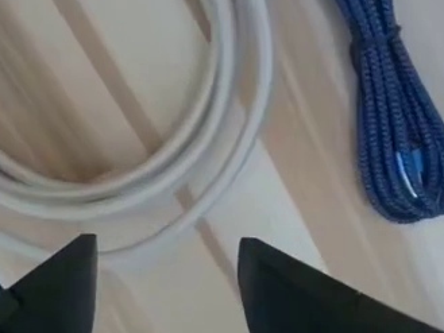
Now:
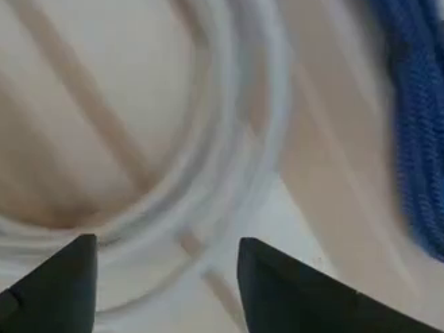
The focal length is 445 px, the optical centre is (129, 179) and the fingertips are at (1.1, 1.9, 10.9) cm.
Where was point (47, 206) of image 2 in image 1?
[70, 162]
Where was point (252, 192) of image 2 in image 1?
[238, 156]
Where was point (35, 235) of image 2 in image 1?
[57, 187]
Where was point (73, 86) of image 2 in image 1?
[98, 64]
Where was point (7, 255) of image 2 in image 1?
[34, 201]
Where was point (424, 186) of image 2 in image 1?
[378, 157]
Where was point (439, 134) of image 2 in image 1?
[391, 114]
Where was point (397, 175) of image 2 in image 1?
[357, 148]
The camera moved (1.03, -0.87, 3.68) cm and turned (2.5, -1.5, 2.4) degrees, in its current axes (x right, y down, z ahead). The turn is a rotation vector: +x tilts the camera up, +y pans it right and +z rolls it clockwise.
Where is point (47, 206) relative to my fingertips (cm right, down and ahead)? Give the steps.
Match in image 1: (70, 162)
Lens distortion: small
Corrected for the turn = (70, 162) rotated by (-2.5, 1.5, -2.4) degrees = (82, 184)
Disparity in x = 82 − 47 = 35 px
Pixels from centre = 82 − 129 = -47 px
Depth = (focal length × move right − pixels from centre × move ahead) ÷ disparity = (445 × 1.03 − (-47) × 3.68) ÷ 35 = (458.35 − (-172.96)) ÷ 35 = 631.31 ÷ 35 = 18.0 cm
Right of the camera = (x − centre x) × depth ÷ focal length = (47 − 129) × 18.0 ÷ 445 = -3.3 cm
Down from the camera = (y − centre y) × depth ÷ focal length = (206 − 179) × 18.0 ÷ 445 = 1.1 cm
Offset = (right, down, depth) − fingertips = (-3.3, 1.1, 18.0) − (1.1, 1.9, 10.9) = (-4.4, -0.8, 7.1) cm
Between the fingers? no
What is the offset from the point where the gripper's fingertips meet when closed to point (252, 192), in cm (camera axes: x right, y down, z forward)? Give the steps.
Match in image 1: (238, 156)
Lens distortion: small
Corrected for the turn = (238, 156) rotated by (-2.5, 1.5, -2.4) degrees = (250, 171)
Disparity in y = 171 − 192 = -21 px
Pixels from centre = 171 − 179 = -8 px
Depth = (focal length × move down − pixels from centre × move ahead) ÷ disparity = (445 × (-0.87) − (-8) × 3.68) ÷ (-21) = (-387.15 − (-29.44)) ÷ (-21) = -357.71 ÷ (-21) = 17.0 cm
Right of the camera = (x − centre x) × depth ÷ focal length = (252 − 129) × 17.0 ÷ 445 = 4.7 cm
Down from the camera = (y − centre y) × depth ÷ focal length = (192 − 179) × 17.0 ÷ 445 = 0.5 cm
Offset = (right, down, depth) − fingertips = (4.7, 0.5, 17.0) − (1.1, 1.9, 10.9) = (3.6, -1.4, 6.1) cm
Between the fingers? no
